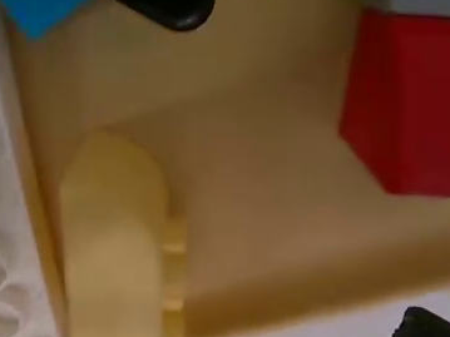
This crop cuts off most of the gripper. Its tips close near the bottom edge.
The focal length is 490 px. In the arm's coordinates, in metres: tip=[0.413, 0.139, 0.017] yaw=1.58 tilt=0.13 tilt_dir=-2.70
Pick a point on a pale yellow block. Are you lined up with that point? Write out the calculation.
Pale yellow block: at (114, 197)
Spot straight below the gripper: (161, 309)
Error right in the picture ≈ -0.010 m
Error up in the picture ≈ 0.025 m
Picture right, in the arm's axes = (cos(yaw), sin(yaw)) = (cos(1.58), sin(1.58)) = (-0.009, 1.000)
Picture up, in the arm's axes = (-sin(yaw), cos(yaw)) = (-1.000, -0.009)
Move = error right * picture right + error up * picture up = -0.010 * (-0.009, 1.000) + 0.025 * (-1.000, -0.009) = (-0.025, -0.010) m
Goal = tip + move = (0.413, 0.139) + (-0.025, -0.010) = (0.388, 0.129) m
Length of the move = sqrt((-0.025)^2 + (-0.010)^2) = 0.027 m
Lined up (within 0.02 m)? 0.027 >= 0.02, so no
